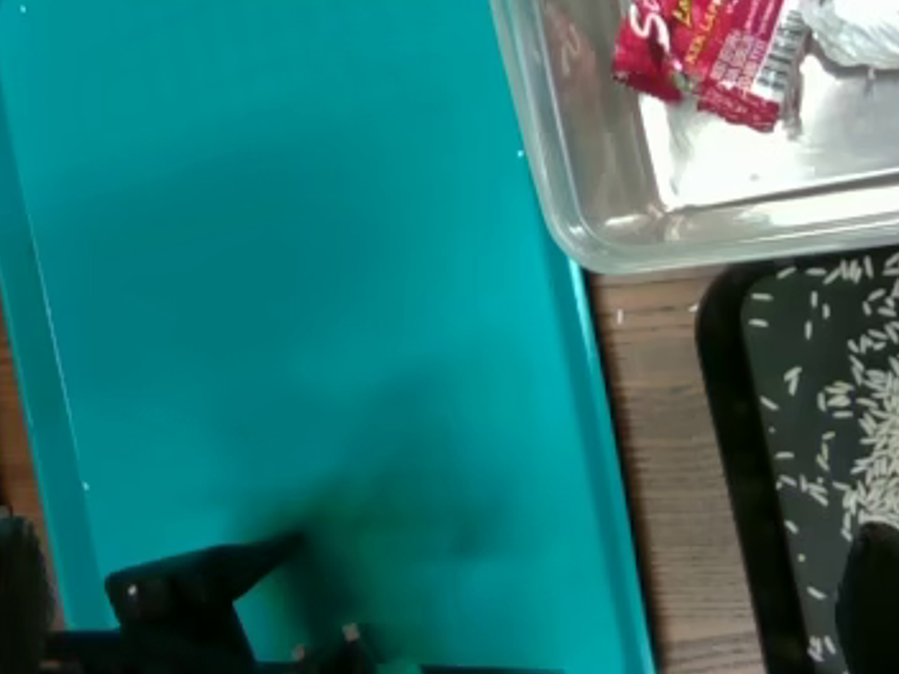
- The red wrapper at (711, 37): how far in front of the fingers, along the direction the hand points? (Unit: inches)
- 8.1 inches in the pointing direction.
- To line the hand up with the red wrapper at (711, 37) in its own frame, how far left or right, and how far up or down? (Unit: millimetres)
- It's 88 millimetres right and 26 millimetres up.
